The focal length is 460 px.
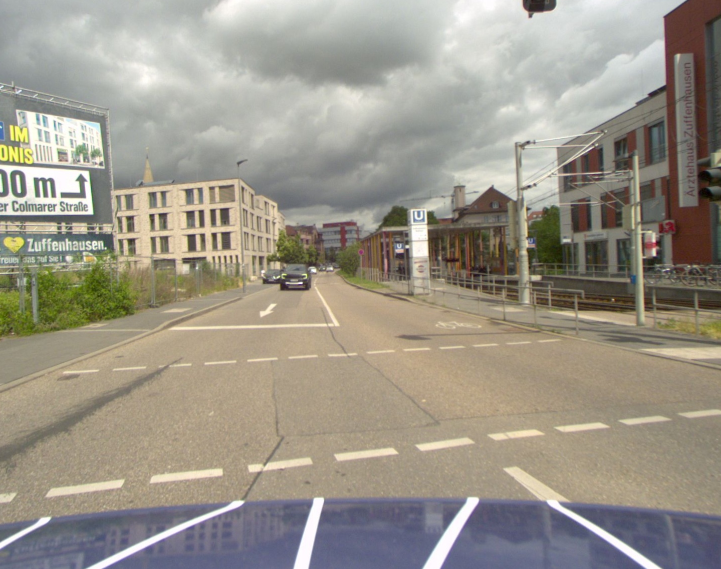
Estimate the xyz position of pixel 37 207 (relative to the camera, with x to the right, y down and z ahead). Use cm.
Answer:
(-1055, -250, 1382)

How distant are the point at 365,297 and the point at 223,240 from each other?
44.9m

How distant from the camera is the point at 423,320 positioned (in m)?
14.1

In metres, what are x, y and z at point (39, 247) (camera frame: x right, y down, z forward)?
(-10.56, -1.20, 13.93)

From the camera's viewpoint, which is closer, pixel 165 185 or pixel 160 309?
pixel 160 309

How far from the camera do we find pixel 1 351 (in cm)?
889

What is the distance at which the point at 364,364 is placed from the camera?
7799 mm

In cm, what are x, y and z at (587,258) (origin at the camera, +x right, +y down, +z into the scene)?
(1989, -233, 4273)

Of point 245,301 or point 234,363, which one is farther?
point 245,301

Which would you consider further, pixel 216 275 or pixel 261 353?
pixel 216 275

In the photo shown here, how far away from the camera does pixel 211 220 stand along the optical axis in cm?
6353

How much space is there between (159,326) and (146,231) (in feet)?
195

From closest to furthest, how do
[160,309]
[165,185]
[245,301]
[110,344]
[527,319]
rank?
[110,344]
[527,319]
[160,309]
[245,301]
[165,185]

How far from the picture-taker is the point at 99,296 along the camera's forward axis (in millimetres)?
13014

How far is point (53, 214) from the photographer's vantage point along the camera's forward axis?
46.7 ft

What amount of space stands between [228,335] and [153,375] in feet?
13.5

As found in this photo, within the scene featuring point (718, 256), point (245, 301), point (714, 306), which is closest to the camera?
point (714, 306)

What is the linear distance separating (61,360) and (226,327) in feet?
16.1

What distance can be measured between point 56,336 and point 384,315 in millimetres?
9483

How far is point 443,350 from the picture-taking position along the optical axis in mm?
9082

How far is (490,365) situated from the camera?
25.5ft

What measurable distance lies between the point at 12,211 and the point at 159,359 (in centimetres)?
929

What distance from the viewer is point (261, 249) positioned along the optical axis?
246 ft
